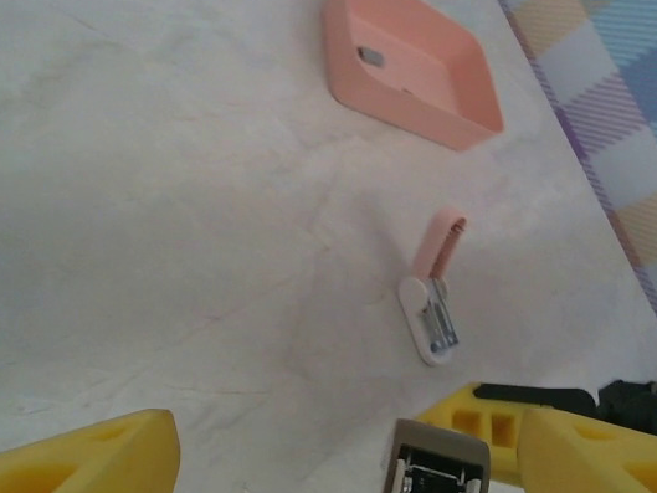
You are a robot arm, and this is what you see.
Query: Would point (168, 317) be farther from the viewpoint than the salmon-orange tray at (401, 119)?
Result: no
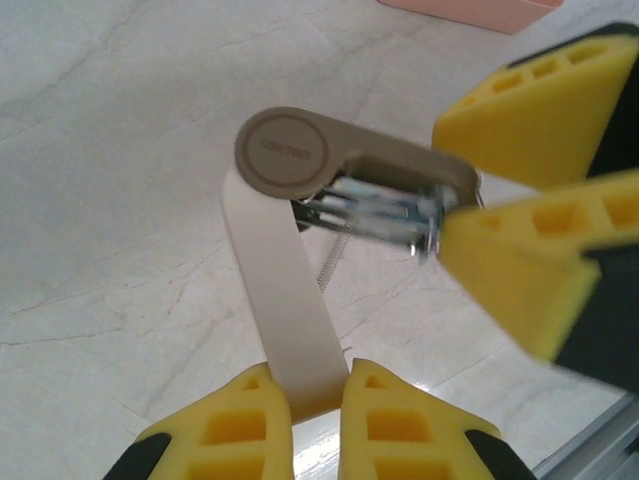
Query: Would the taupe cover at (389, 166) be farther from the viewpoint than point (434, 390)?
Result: no
